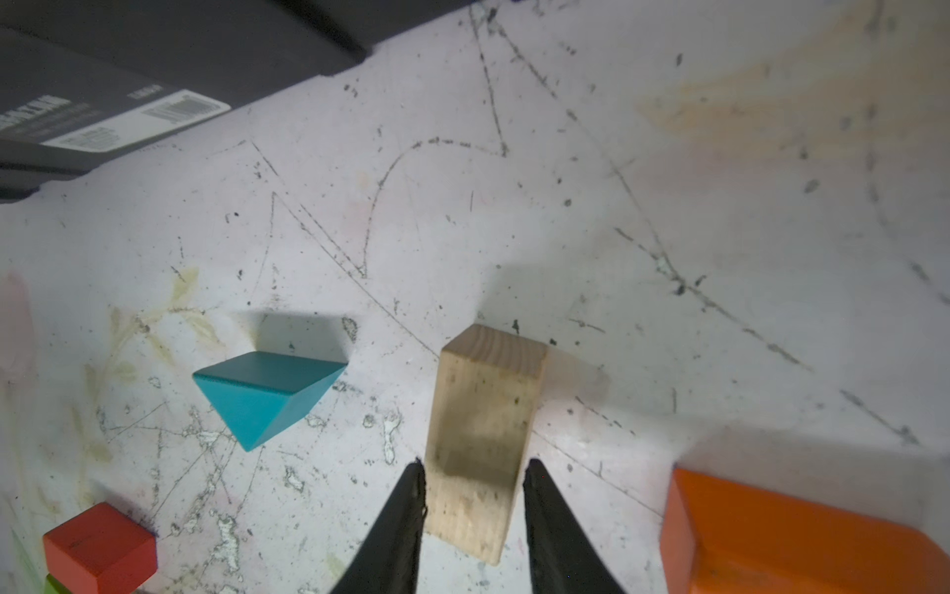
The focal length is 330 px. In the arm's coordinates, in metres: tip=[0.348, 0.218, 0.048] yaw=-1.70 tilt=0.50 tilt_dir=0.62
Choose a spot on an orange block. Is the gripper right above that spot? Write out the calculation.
Orange block: pixel (743, 539)
Spot straight below the gripper: (477, 474)
Gap right in the picture: about 0.069 m
Gap up in the picture: about -0.007 m
Picture right, in the arm's axes = (cos(yaw), sin(yaw)) = (cos(-1.70), sin(-1.70)) = (-0.129, -0.992)
Picture up, in the arm's axes = (-sin(yaw), cos(yaw)) = (0.992, -0.129)
Move = gap right * picture right + gap up * picture up = 0.069 * (-0.129, -0.992) + (-0.007) * (0.992, -0.129) = (-0.016, -0.068) m
Target = tip + move = (0.348, 0.218) + (-0.016, -0.068) = (0.332, 0.150) m
Distance to move = sqrt((-0.016)^2 + (-0.068)^2) = 0.070 m
Lined up (within 0.02 m)? 0.070 >= 0.02, so no
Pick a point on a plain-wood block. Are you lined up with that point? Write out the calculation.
Plain-wood block: pixel (490, 376)
Spot straight below the gripper: (477, 474)
Gap right in the picture: about 0.004 m
Gap up in the picture: about 0.029 m
Picture right, in the arm's axes = (cos(yaw), sin(yaw)) = (cos(-1.70), sin(-1.70)) = (-0.129, -0.992)
Picture up, in the arm's axes = (-sin(yaw), cos(yaw)) = (0.992, -0.129)
Move = gap right * picture right + gap up * picture up = 0.004 * (-0.129, -0.992) + 0.029 * (0.992, -0.129) = (0.028, -0.008) m
Target = tip + move = (0.348, 0.218) + (0.028, -0.008) = (0.376, 0.210) m
Distance to move = sqrt(0.028^2 + (-0.008)^2) = 0.029 m
Lined up (within 0.02 m)? 0.029 >= 0.02, so no
